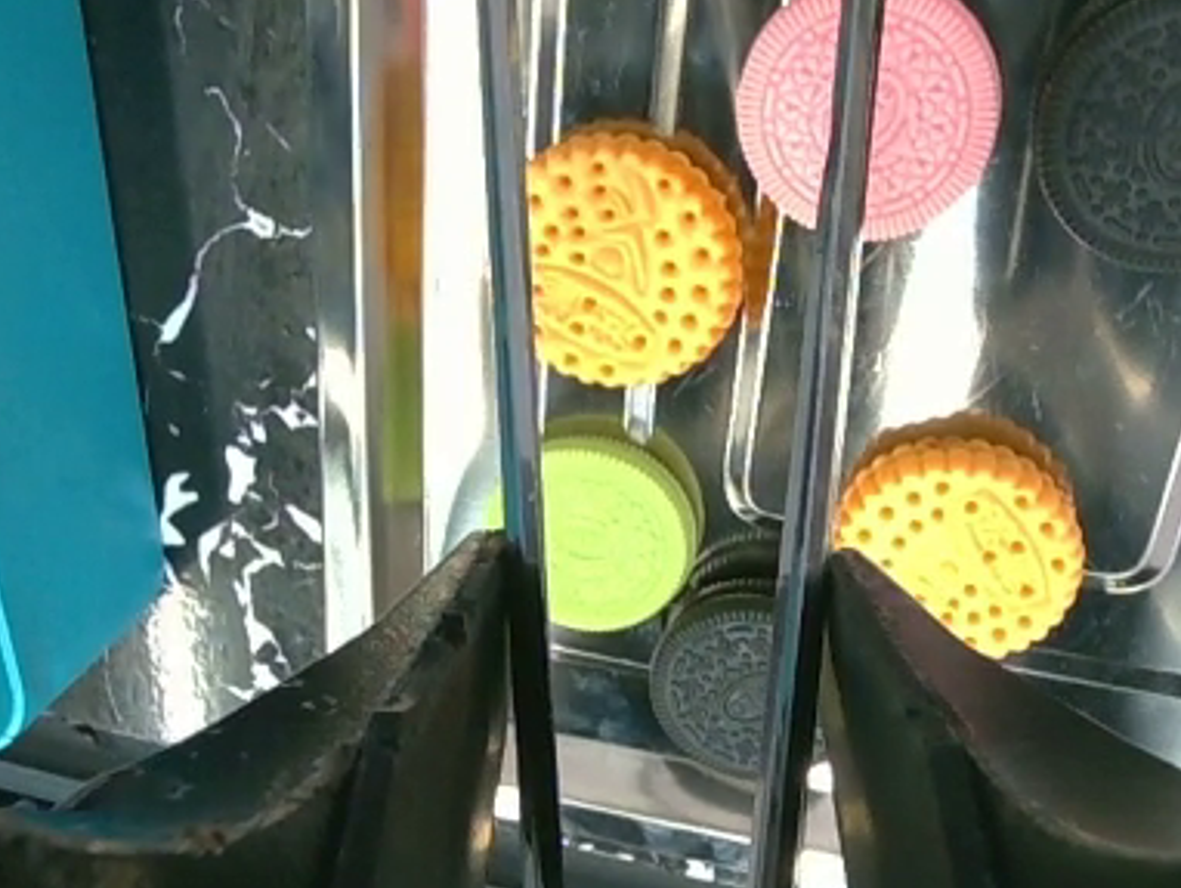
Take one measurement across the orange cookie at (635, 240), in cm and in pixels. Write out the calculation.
True size ~ 4.7 cm
Edge pixels: (635, 134), (635, 385)
Size in pixels = 385 - 134 = 251 px
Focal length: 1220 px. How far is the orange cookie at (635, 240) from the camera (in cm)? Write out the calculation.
Depth = focal length * true size / size in pixels = 1220 * 4.7 / 251 = 22.8 cm
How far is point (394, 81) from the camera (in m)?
0.225
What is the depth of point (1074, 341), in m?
0.224
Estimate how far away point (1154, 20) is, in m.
0.187
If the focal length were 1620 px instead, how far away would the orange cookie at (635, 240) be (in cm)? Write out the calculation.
Depth = focal length * true size / size in pixels = 1620 * 4.7 / 251 = 30.3 cm
